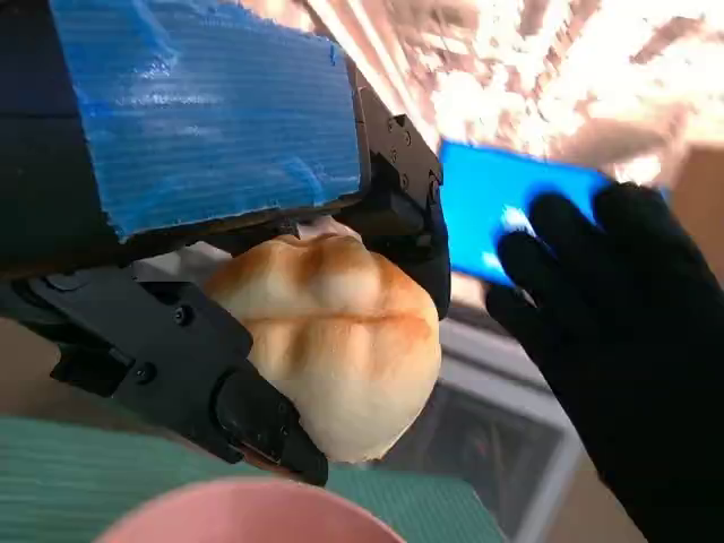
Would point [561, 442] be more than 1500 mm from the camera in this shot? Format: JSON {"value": false}
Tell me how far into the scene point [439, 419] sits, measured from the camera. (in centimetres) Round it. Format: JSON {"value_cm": 114}
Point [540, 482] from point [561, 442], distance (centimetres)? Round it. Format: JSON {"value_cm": 13}
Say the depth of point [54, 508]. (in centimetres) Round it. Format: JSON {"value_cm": 33}
